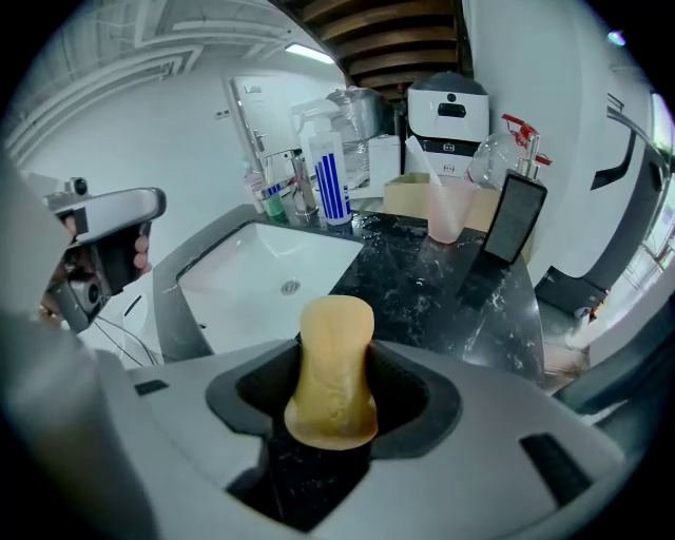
Query: I'd like to know how much farther the spot at (314, 135) is than the spot at (458, 292) from where the camera is. (Unit: mm) Roughly is fine.
Result: 63
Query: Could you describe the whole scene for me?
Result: A gripper reaches over a dark marbled counter with a white sink set into it, with a yellowish object between its jaws. Bottles, a cup with something white standing in it and a pump dispenser sit around the back of the counter. Behind them are white walls, a door and the underside of a wooden staircase, and a hand holds another device at the left.
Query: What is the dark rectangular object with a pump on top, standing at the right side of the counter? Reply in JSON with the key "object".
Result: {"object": "pump dispenser bottle"}
Query: What depth would a depth sensor at the camera report for the pink cup @ (448, 216), in mm? Roughly is fine.
Result: 224
Query: I need to know: is the spot at (407, 172) nearer the camera than the spot at (428, 303) is? True or false?
Result: False.
Query: Would you say the blue-striped bottle @ (331, 178) sits under 600 mm away from the camera? True or false?
Result: True.
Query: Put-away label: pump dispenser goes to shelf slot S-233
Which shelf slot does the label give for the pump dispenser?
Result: S-233
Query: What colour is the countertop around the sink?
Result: Black with white marbling
